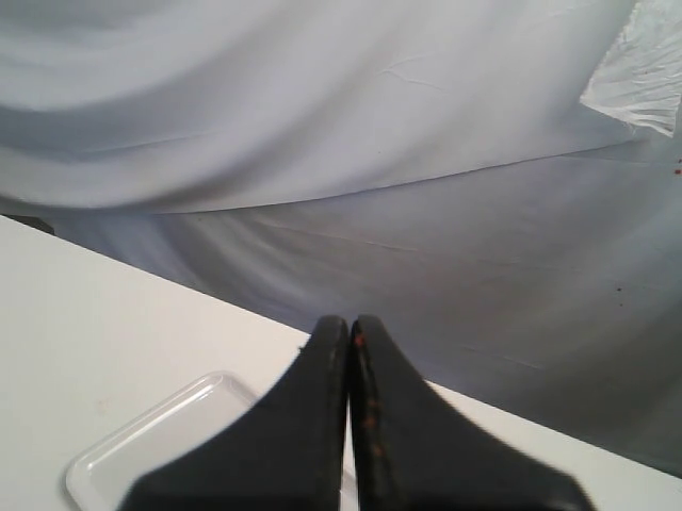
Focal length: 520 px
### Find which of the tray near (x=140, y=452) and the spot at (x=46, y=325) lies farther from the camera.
It would be the spot at (x=46, y=325).

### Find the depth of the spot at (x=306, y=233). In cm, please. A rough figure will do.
It's roughly 131 centimeters from the lens.

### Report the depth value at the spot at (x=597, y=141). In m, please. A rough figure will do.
It's about 0.95 meters away.

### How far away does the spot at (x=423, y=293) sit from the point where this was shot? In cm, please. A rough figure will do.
Roughly 125 centimeters.

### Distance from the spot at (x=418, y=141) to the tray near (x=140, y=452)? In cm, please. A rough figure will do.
About 76 centimeters apart.

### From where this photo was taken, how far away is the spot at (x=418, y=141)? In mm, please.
Roughly 1067 millimeters.

